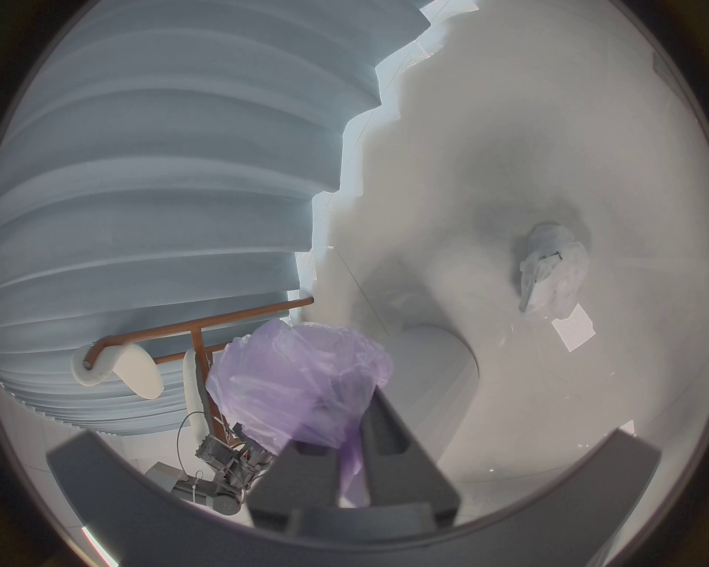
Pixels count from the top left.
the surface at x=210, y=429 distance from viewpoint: 31.1 centimeters.
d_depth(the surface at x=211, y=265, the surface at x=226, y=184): 11.2 centimeters.
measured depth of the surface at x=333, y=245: 50.3 centimeters.
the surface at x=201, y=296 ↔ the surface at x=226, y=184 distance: 31.2 centimeters.
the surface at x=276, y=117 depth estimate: 27.6 centimeters.
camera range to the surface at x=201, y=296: 45.1 centimeters.
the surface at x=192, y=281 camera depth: 42.8 centimeters.
